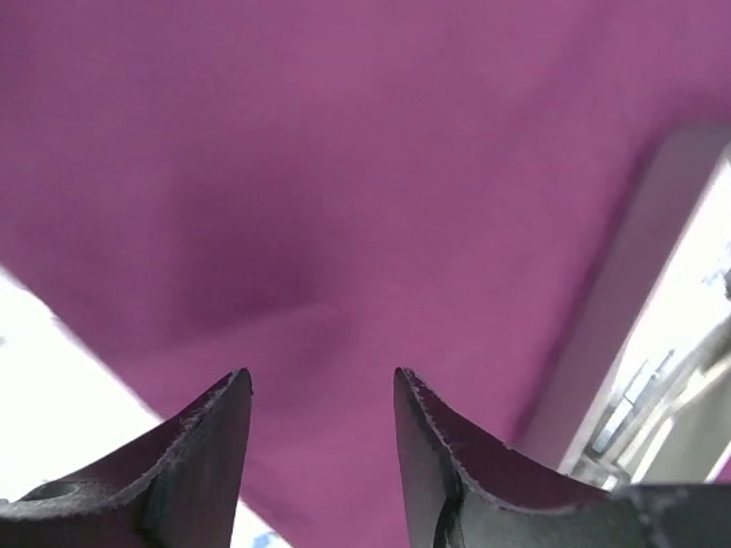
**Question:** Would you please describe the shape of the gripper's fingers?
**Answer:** Tapered, narrowing towards the tips.

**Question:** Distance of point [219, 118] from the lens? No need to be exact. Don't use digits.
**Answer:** one hundred forty-six millimetres

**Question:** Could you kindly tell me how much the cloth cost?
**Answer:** I'm sorry, but I can't tell the cloth's price from a photo.

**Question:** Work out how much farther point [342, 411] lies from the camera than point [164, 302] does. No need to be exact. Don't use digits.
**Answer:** thirty-seven millimetres

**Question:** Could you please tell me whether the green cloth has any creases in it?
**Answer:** The cloth is purple, not green; it has faint creases.

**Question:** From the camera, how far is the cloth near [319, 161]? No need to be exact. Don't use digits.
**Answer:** one hundred fifty-nine millimetres

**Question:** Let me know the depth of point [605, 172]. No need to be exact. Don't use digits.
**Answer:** one hundred eighty-nine millimetres

